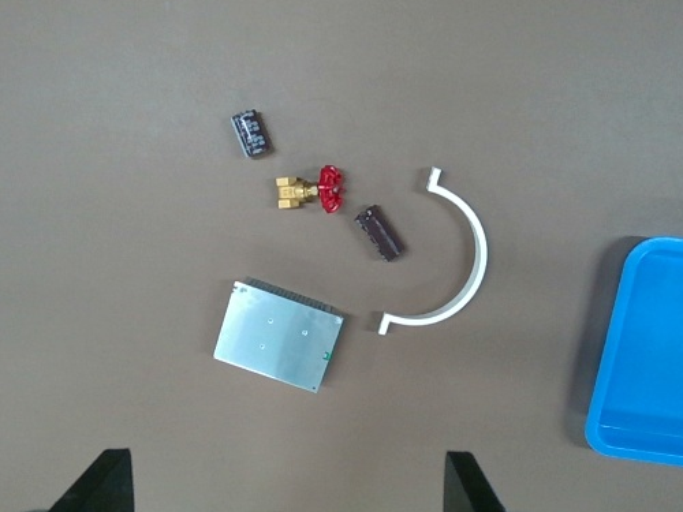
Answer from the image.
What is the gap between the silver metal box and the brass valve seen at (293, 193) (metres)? 0.086 metres
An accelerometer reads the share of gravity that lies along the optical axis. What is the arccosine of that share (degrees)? 10 degrees
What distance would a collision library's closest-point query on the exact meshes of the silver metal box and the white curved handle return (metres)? 0.040 metres
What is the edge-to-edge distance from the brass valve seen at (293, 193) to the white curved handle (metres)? 0.115 metres
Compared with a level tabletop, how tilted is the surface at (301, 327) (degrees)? 0 degrees
